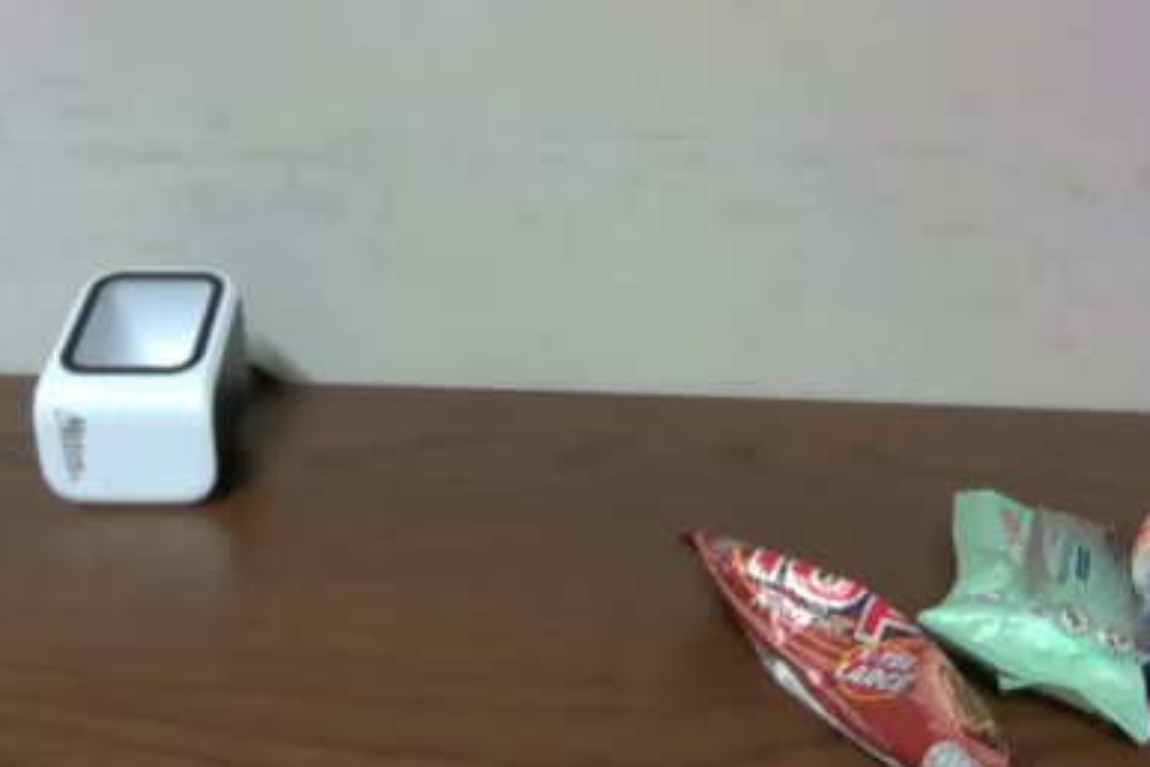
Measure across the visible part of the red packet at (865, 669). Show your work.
Physical size ≈ 4.6 cm
Edges: (827, 720), (906, 618)
Apparent size = √((906 - 827)² + (720 - 618)²) = 129 px
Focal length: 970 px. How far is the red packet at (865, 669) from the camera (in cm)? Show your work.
Depth = focal length × physical size / apparent size = 970 × 4.6 / 129 = 34.6 cm
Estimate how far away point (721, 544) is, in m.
0.396
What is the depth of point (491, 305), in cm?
58.8
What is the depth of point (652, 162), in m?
0.538
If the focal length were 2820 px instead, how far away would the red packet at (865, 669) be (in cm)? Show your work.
Depth = focal length × physical size / apparent size = 2820 × 4.6 / 129 = 100.6 cm
